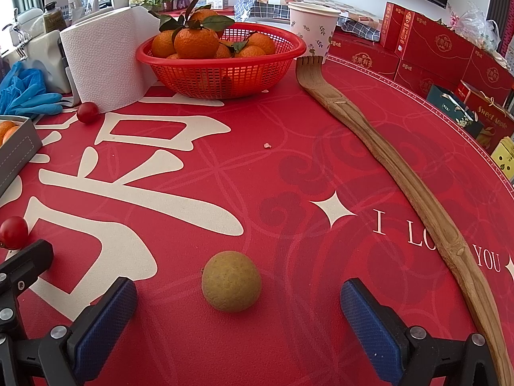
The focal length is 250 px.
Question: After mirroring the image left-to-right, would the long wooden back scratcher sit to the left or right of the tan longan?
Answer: left

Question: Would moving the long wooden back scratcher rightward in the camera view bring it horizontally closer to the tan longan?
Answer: no

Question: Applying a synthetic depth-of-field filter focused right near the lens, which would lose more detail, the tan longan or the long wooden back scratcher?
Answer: the long wooden back scratcher

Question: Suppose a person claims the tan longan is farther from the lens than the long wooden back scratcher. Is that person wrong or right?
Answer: wrong

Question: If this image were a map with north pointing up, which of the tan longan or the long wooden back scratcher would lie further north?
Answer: the long wooden back scratcher

